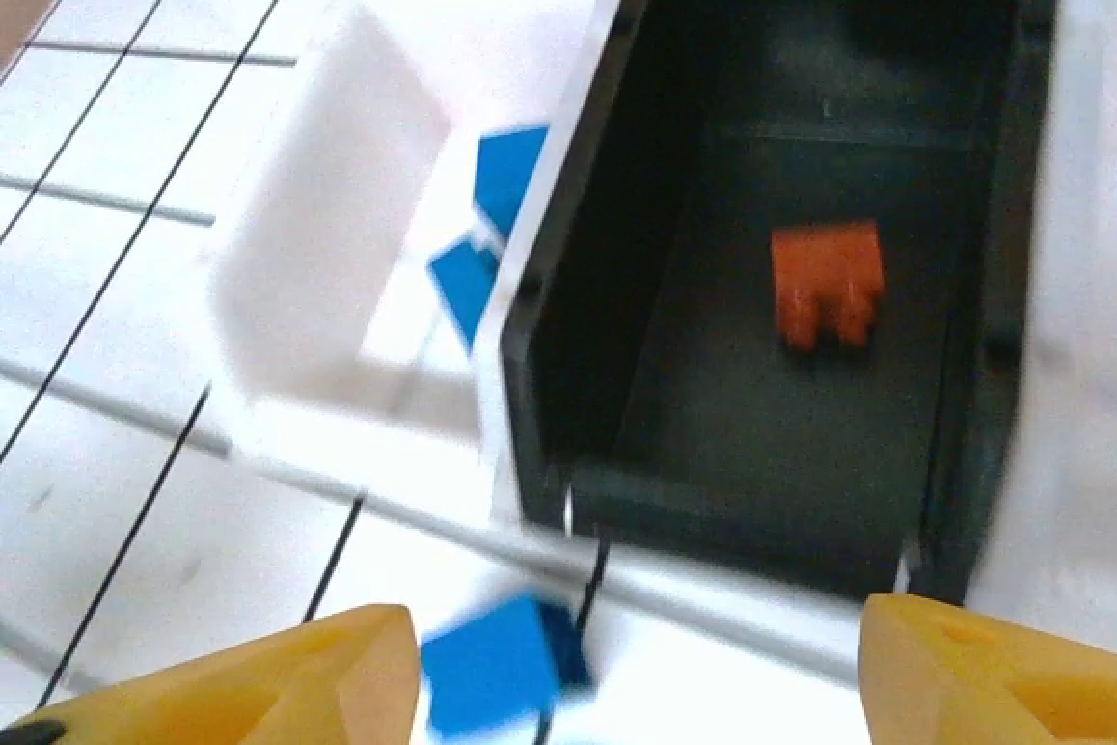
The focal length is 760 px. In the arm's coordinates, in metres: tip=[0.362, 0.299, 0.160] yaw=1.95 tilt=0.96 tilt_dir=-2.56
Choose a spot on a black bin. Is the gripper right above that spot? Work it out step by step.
Black bin: at (637, 275)
Going straight down, the gripper lands at: (778, 698)
Offset right in the image ≈ -0.027 m
Offset up in the image ≈ 0.127 m
Image right, in the arm's axes = (cos(yaw), sin(yaw)) = (cos(1.95), sin(1.95)) = (-0.370, 0.929)
Image up, in the arm's axes = (-sin(yaw), cos(yaw)) = (-0.929, -0.370)
Move = offset right × image right + offset up × image up = -0.027 × (-0.370, 0.929) + 0.127 × (-0.929, -0.370) = (-0.108, -0.072) m
New position = tip + move = (0.362, 0.299) + (-0.108, -0.072) = (0.254, 0.227) m
Distance to move = √((-0.108)² + (-0.072)²) = 0.130 m
Lined up (within 0.02 m)? 0.130 ≥ 0.02, so no
